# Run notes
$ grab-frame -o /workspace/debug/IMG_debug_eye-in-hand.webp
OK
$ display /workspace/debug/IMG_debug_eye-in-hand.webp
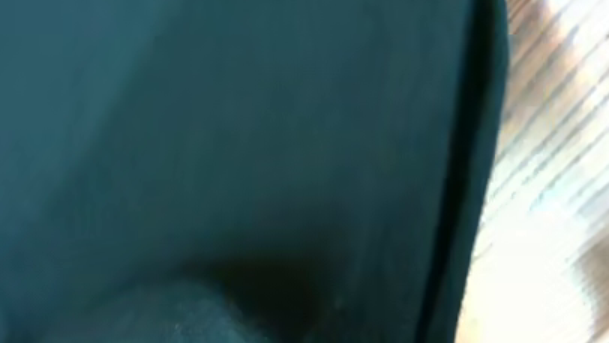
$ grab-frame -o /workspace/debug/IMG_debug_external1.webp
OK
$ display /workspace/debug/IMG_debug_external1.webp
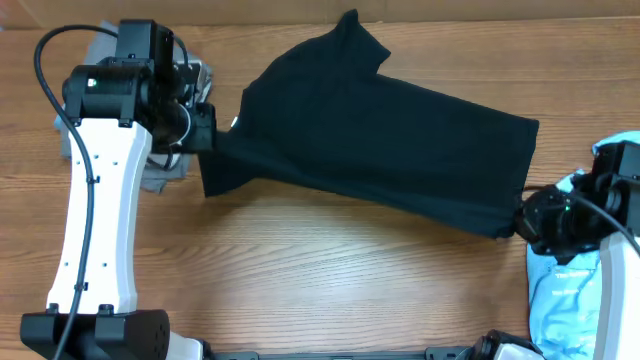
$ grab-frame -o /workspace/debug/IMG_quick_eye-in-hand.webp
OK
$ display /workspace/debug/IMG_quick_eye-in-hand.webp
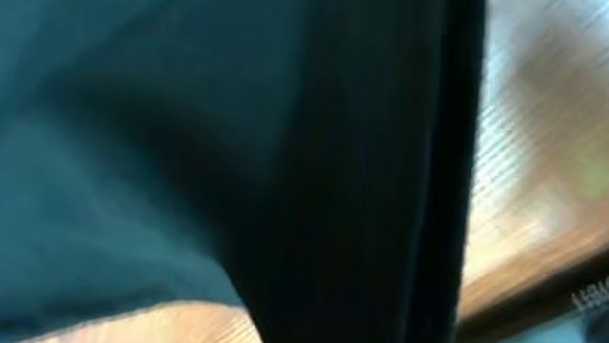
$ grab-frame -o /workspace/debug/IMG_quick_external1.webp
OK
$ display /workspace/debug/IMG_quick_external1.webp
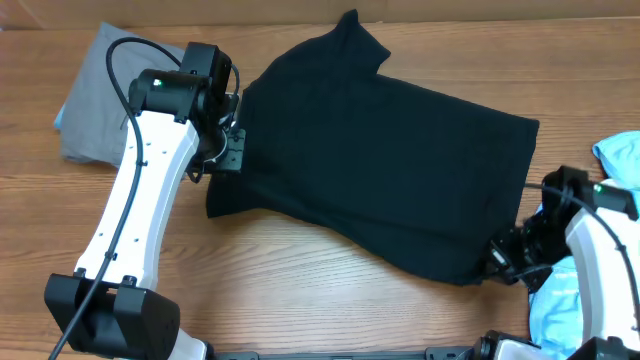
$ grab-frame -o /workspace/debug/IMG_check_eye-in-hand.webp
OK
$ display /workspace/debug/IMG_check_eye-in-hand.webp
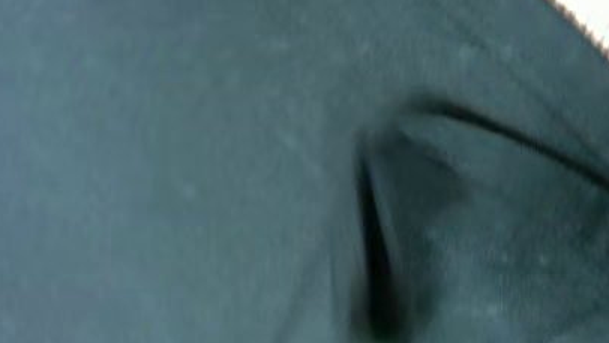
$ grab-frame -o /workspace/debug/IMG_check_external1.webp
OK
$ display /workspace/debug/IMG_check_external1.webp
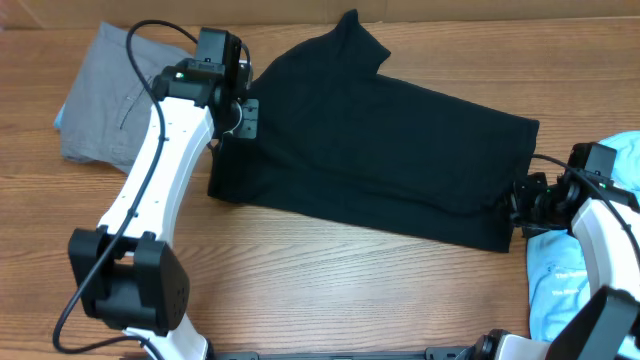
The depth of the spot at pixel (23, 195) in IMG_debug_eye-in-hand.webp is 41.1 cm.
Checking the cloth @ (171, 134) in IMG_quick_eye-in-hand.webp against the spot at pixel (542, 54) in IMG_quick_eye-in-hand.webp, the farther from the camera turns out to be the cloth @ (171, 134) in IMG_quick_eye-in-hand.webp.
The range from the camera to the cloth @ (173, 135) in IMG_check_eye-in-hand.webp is 19.0 cm.
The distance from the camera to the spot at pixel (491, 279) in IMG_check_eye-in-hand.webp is 14.5 cm.
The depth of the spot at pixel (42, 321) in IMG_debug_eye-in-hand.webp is 46.5 cm.
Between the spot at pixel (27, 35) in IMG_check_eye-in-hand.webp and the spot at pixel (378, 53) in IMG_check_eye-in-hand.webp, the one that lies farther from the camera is the spot at pixel (27, 35) in IMG_check_eye-in-hand.webp.
